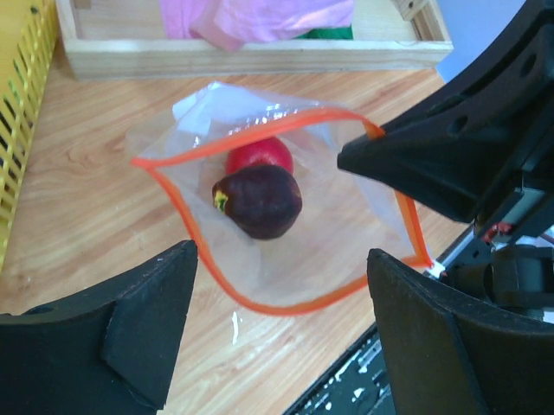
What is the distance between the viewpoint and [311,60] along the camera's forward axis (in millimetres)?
481

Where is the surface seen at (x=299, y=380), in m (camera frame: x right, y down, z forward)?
(0.021, 0.201, 0.396)

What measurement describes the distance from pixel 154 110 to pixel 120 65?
0.059 metres

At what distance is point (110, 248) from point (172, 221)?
0.071m

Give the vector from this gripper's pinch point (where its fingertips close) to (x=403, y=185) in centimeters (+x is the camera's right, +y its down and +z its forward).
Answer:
(7.0, -3.3, 4.2)

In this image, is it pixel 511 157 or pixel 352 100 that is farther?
pixel 352 100

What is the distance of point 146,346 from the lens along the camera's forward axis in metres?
0.097

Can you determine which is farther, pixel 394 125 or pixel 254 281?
pixel 254 281

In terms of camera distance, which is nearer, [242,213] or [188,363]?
[242,213]

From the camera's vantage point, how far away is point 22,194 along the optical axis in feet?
1.126

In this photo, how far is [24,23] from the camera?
27.9cm

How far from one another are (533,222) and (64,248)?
0.391 m

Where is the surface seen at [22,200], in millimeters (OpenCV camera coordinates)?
(-266, -11, 342)

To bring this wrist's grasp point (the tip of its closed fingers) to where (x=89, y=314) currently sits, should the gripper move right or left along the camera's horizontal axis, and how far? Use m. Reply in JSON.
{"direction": "left", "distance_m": 0.040}

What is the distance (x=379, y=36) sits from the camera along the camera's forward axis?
57.5cm

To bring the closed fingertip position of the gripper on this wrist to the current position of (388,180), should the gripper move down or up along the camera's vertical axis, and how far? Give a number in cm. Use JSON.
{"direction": "up", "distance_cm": 3.6}

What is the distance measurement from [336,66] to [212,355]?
0.436 metres

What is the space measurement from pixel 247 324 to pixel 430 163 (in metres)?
0.293

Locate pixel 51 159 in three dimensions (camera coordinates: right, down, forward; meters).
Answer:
(-0.249, -0.055, 0.360)

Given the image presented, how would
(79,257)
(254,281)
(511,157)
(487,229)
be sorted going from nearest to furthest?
(511,157) → (487,229) → (79,257) → (254,281)

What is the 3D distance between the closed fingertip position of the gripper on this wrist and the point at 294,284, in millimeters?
283

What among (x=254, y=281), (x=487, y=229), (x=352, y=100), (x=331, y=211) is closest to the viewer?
(x=487, y=229)

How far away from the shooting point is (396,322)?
0.357ft

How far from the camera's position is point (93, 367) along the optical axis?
70 mm

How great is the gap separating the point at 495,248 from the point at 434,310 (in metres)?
0.430

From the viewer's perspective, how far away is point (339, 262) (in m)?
0.451

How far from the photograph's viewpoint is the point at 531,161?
0.423 ft
